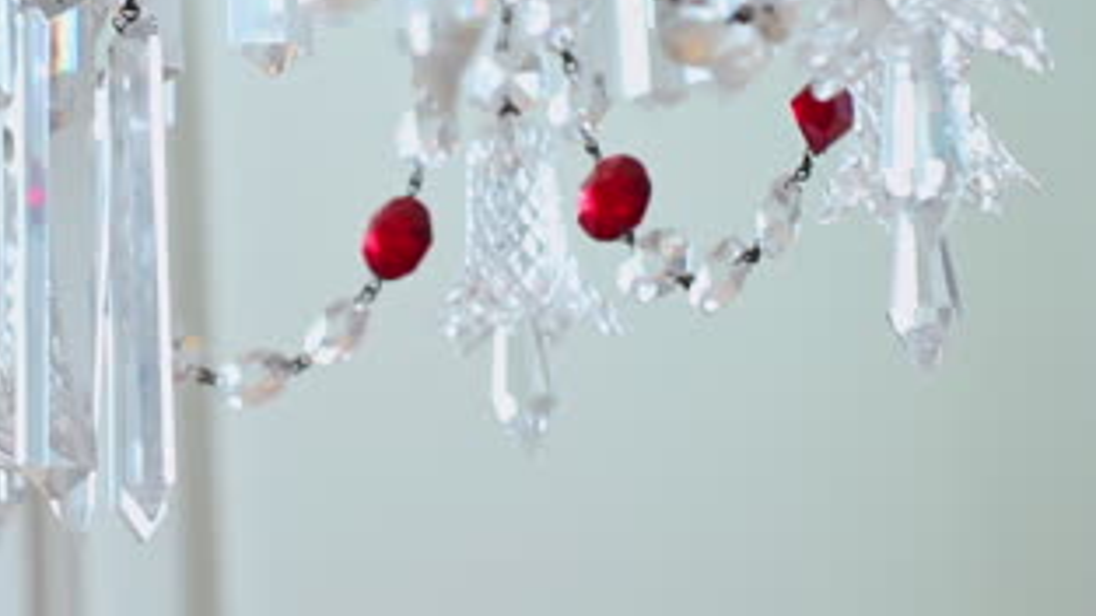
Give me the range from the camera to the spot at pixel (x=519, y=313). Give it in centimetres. It's about 104.2 cm away.
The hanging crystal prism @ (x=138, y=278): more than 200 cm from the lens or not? no
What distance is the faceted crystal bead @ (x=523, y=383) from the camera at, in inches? Depth: 40.2 in.
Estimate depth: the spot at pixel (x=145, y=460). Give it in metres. Close to 0.927 m.
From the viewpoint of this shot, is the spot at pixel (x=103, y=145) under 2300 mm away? yes
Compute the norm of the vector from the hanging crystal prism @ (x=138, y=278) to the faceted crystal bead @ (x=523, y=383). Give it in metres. About 0.119 m apart.
